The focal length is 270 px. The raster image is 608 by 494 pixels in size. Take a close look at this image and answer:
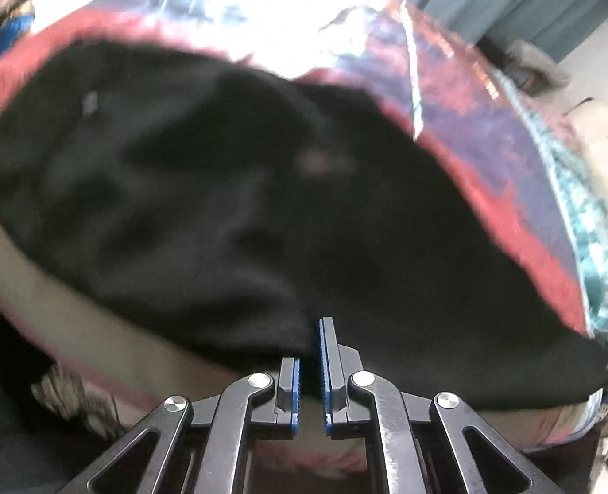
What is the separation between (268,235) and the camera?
0.140 meters

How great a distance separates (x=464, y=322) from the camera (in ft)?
0.566

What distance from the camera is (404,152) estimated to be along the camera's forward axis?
19.5cm

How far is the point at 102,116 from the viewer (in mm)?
125

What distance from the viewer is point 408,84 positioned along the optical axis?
0.355 meters

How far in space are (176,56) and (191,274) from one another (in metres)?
0.166

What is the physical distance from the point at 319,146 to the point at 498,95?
1056mm

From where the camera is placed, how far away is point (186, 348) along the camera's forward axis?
0.114 meters

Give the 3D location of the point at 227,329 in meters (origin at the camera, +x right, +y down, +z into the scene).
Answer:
(-0.035, 0.038, 0.119)

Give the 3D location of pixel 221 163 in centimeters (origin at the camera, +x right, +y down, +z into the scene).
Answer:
(-4.6, -4.7, 14.4)

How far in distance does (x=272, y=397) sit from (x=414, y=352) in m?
0.112

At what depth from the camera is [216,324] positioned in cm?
11.8

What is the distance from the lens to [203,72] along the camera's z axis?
0.155m

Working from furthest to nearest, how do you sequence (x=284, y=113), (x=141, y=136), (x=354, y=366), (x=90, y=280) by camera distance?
1. (x=284, y=113)
2. (x=141, y=136)
3. (x=90, y=280)
4. (x=354, y=366)

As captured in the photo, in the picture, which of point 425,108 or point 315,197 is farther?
point 425,108

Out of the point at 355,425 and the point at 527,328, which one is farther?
the point at 527,328

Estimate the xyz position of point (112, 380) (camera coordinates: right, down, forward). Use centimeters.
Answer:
(-9.8, 6.6, 10.1)

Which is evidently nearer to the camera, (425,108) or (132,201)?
(132,201)

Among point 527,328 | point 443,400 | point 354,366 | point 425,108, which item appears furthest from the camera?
point 425,108

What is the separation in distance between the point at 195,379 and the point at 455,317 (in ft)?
0.566

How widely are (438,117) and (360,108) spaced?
24.0cm

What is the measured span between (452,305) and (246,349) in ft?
0.472

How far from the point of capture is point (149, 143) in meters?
0.130
